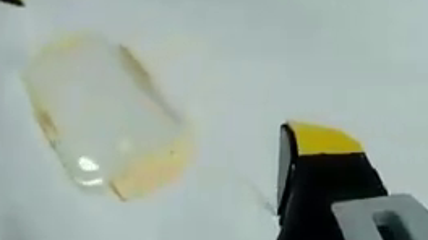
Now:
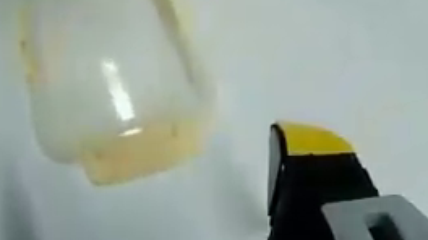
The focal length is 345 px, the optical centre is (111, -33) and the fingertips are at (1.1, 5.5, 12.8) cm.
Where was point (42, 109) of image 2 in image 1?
[65, 161]
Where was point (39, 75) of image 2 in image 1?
[58, 137]
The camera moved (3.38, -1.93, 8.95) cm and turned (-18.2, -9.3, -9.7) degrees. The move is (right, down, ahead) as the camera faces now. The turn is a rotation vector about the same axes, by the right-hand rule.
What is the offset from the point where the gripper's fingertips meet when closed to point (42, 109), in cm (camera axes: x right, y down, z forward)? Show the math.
In image 1: (65, 161)
Lens distortion: too large to triangulate
Depth ≈ 20.1 cm
Right of the camera ≈ -4.3 cm
Down from the camera ≈ 9.0 cm
Offset = (right, down, depth) - fingertips = (-4.3, 9.0, 20.1) - (1.1, 5.5, 12.8) = (-5.4, 3.5, 7.3) cm
If I closed now, would that point be between the fingertips? no
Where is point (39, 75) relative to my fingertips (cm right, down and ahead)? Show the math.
In image 1: (58, 137)
Lens distortion: too large to triangulate
Depth ≈ 21.9 cm
Right of the camera ≈ -4.8 cm
Down from the camera ≈ 7.2 cm
Offset = (right, down, depth) - fingertips = (-4.8, 7.2, 21.9) - (1.1, 5.5, 12.8) = (-5.9, 1.7, 9.1) cm
If I closed now, would that point be between the fingertips? no
